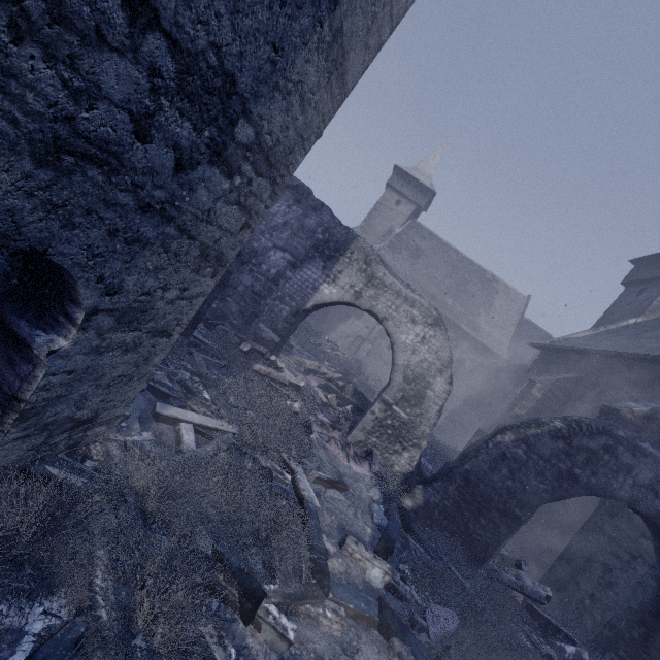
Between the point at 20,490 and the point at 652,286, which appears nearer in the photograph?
the point at 20,490

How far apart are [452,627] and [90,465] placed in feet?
14.8

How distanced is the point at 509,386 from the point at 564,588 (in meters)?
10.4

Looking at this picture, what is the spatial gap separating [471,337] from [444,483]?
2103 centimetres

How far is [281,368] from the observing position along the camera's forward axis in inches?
319

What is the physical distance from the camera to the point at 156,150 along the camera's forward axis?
5.58 ft

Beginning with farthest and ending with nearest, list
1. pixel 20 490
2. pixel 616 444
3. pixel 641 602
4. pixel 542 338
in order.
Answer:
1. pixel 542 338
2. pixel 641 602
3. pixel 616 444
4. pixel 20 490

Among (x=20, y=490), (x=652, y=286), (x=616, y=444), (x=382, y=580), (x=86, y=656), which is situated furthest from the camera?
(x=652, y=286)

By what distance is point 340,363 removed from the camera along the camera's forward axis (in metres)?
16.6

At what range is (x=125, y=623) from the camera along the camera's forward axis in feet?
6.75

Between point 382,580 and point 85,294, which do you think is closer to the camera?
point 85,294

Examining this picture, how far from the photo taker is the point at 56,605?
206 centimetres

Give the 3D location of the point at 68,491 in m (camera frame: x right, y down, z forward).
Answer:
(-1.88, 1.16, 2.37)

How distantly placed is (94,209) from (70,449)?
2.34 meters

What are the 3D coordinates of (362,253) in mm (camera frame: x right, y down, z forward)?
(817, -1933, 8305)

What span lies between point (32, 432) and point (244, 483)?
2021mm

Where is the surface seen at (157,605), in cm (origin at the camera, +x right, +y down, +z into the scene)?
(-111, 177, 212)

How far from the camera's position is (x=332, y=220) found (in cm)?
866

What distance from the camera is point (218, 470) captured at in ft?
12.5

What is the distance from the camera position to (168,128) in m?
1.68

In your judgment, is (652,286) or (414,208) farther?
(414,208)

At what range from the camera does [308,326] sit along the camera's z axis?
21.5 metres

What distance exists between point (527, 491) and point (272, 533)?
5.34 meters
